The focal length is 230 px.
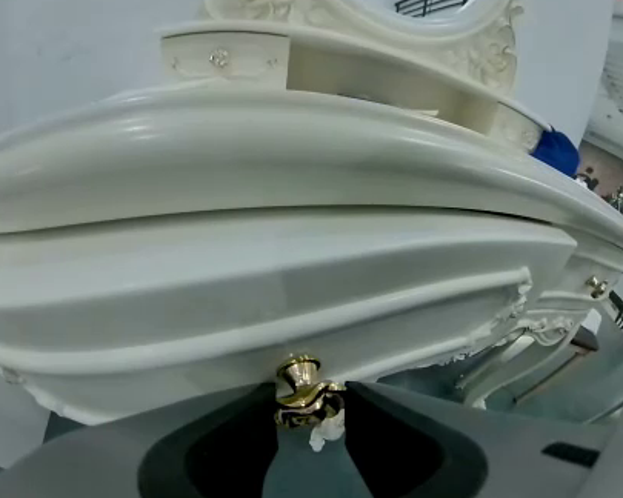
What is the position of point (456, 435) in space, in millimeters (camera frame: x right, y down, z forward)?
(41, 51, 46)

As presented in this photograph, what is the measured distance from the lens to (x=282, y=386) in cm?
8.8

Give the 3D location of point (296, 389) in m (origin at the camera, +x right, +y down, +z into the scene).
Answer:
(-0.006, 0.058, 0.085)

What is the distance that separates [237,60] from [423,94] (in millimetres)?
326

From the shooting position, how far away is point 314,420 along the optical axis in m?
0.081

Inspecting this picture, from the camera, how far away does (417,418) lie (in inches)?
2.25

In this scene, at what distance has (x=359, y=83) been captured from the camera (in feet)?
1.208

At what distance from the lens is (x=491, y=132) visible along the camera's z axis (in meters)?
0.368

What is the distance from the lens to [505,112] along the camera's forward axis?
1.115 ft

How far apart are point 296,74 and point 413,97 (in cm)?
22.4

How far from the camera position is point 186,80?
0.819 ft

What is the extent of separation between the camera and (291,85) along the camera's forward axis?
341 mm

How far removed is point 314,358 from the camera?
90mm

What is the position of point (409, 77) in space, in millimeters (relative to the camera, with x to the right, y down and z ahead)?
(163, -291, 333)
